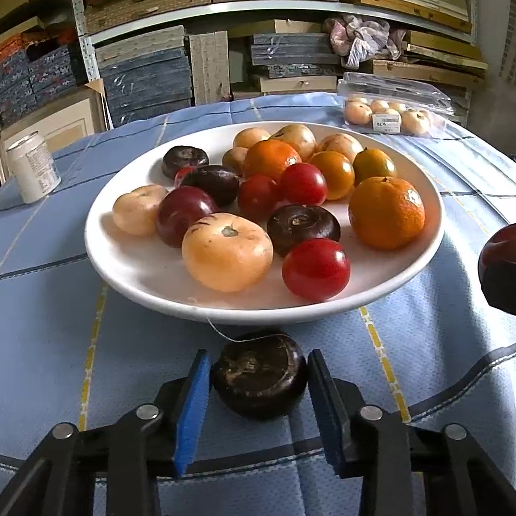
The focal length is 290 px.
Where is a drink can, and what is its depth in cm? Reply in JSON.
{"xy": [30, 160], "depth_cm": 26.7}
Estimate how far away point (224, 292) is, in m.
0.150
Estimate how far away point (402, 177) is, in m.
0.212
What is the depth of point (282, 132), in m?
0.237
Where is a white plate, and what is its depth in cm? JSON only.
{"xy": [144, 269], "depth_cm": 17.1}
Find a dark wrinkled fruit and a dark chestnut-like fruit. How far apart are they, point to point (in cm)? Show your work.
Dark wrinkled fruit: at (260, 376), depth ~ 11.5 cm
Dark chestnut-like fruit: at (217, 181), depth ~ 18.7 cm
Offset across the image ~ 11.0 cm
Depth offset = 18.7 - 11.5 = 7.2 cm
Total distance = sqrt(offset across the image**2 + depth offset**2) = sqrt(11.0**2 + 7.2**2) = 13.1 cm
